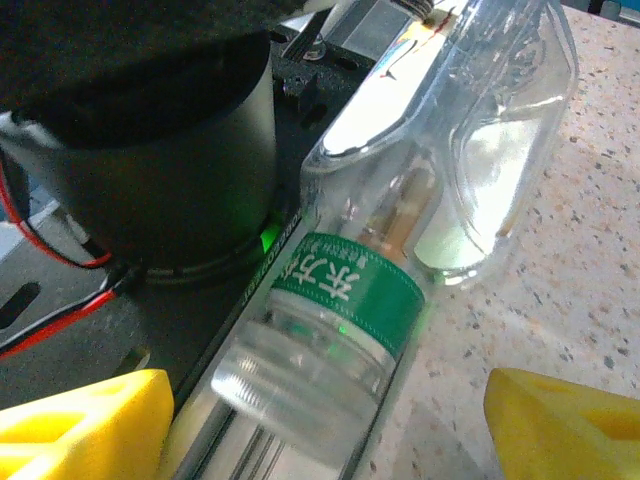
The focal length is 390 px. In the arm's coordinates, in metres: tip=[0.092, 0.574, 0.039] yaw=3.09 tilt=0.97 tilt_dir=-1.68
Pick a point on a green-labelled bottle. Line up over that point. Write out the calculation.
Green-labelled bottle: pixel (344, 300)
Spot straight below the gripper: (327, 389)
Gap right in the picture ≈ 0.004 m
Gap up in the picture ≈ 0.018 m
Picture right, in the arm's axes = (cos(yaw), sin(yaw)) = (cos(3.09), sin(3.09)) = (-0.999, 0.052)
Picture up, in the arm's axes = (-sin(yaw), cos(yaw)) = (-0.052, -0.999)
Move = gap right × picture right + gap up × picture up = 0.004 × (-0.999, 0.052) + 0.018 × (-0.052, -0.999) = (-0.005, -0.018) m
New position = tip + move = (0.092, 0.574) + (-0.005, -0.018) = (0.087, 0.556) m
Length of the move = √((-0.005)² + (-0.018)²) = 0.019 m
Lined up before moving (within 0.02 m)? 0.019 < 0.02, so yes
